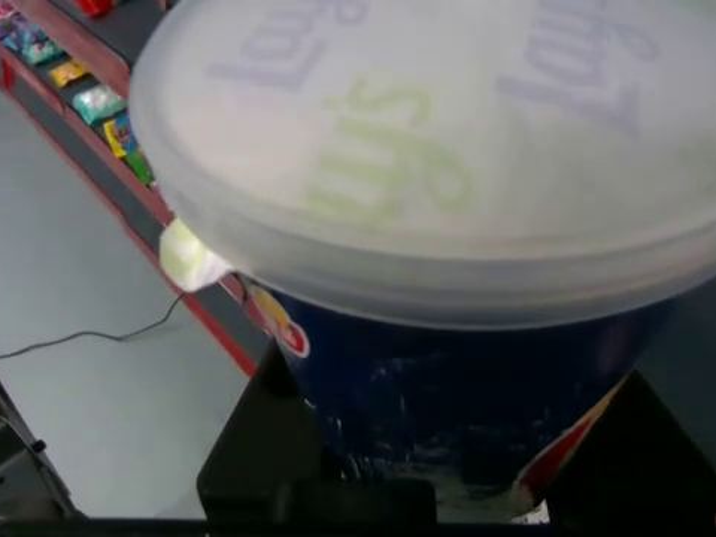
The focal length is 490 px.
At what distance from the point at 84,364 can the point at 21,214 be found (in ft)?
2.24

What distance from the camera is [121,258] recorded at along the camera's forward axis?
156.6cm

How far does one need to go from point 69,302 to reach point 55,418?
1.160ft

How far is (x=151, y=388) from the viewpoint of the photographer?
4.325 ft

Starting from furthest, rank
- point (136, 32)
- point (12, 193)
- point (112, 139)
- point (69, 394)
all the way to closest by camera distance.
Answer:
point (12, 193) > point (69, 394) > point (112, 139) > point (136, 32)

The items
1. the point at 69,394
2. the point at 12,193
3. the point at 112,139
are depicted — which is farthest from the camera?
the point at 12,193

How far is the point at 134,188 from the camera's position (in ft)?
3.61

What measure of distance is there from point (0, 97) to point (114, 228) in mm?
990

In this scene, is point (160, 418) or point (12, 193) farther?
point (12, 193)

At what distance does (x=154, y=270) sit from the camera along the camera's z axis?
151.7 cm

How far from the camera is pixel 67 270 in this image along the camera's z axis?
1.58 m

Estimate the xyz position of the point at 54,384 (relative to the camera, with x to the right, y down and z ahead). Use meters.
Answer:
(-0.819, 0.313, 1.386)

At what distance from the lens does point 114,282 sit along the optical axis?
1.52 meters

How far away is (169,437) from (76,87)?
90.2 centimetres

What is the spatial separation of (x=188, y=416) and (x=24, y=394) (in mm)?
494

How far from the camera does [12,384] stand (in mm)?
1406

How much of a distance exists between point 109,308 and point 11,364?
295mm

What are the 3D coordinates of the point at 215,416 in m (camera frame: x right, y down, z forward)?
(-0.350, 0.366, 1.239)

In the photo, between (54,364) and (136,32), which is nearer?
(136,32)

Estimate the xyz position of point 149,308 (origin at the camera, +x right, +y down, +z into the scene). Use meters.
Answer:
(-0.593, 0.113, 1.449)

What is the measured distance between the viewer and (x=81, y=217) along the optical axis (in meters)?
1.69

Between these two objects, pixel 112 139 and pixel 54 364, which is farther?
pixel 54 364

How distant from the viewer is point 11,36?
1.45 meters
